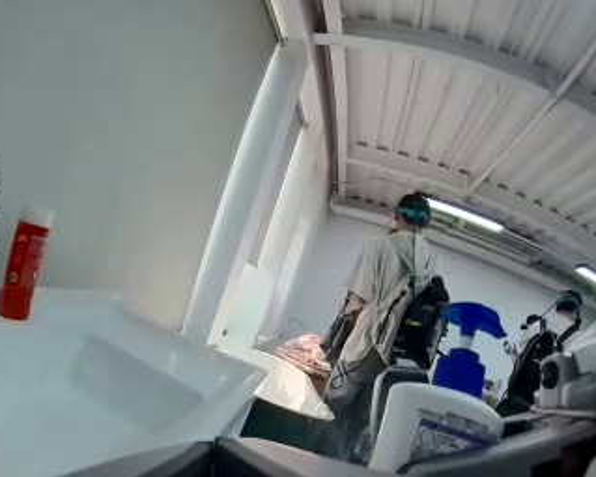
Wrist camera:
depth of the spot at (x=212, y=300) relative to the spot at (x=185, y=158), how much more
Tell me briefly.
Looks like 0.35m.
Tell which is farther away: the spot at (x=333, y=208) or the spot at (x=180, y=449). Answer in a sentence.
The more distant is the spot at (x=333, y=208).
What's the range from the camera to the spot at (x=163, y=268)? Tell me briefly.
Depth: 1.14m.
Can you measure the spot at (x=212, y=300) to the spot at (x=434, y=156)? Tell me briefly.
Best guess: 2.93m.
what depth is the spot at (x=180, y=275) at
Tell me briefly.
Maybe 1.30m.
